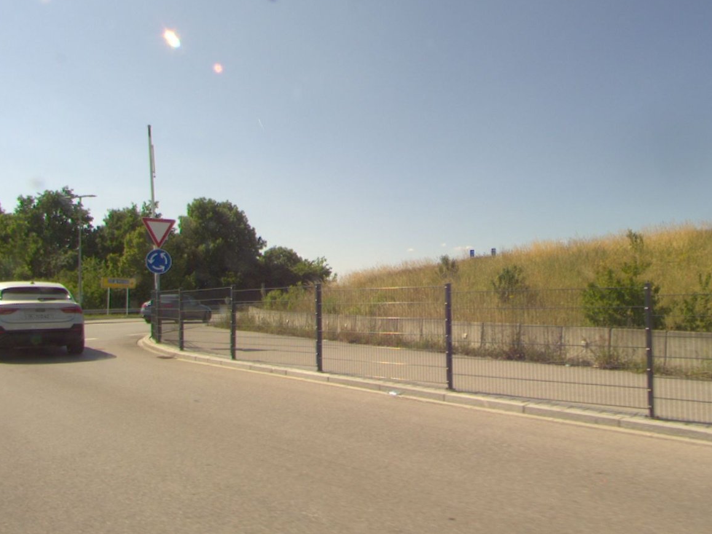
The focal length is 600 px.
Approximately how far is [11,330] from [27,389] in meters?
4.09

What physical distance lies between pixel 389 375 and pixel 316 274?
224 feet

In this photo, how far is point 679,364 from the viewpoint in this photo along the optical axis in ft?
32.5

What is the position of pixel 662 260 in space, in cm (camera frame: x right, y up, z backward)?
(983, 20, -1853)

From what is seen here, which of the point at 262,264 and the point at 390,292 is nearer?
the point at 390,292

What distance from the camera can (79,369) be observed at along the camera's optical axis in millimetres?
10939

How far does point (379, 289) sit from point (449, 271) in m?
3.01

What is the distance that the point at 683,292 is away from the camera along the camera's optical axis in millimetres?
15005

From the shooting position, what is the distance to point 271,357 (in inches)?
488

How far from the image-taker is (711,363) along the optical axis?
30.8 ft

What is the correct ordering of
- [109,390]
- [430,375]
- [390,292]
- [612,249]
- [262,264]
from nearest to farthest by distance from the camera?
[109,390], [430,375], [612,249], [390,292], [262,264]

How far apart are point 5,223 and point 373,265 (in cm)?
3922

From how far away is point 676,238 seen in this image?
20247 mm

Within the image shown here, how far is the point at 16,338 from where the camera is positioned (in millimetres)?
12372

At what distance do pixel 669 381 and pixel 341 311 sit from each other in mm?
12428

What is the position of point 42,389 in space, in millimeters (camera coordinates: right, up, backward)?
(-4292, -1633, -8717)

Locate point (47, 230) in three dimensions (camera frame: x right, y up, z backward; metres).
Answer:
(-36.68, 4.25, -75.93)

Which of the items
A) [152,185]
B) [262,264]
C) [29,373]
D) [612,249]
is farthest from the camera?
[262,264]

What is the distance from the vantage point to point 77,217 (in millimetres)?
72612

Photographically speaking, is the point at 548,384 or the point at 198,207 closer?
the point at 548,384

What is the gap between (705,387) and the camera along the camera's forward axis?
28.0ft

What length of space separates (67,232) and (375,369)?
7081 cm

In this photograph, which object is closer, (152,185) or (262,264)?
(152,185)
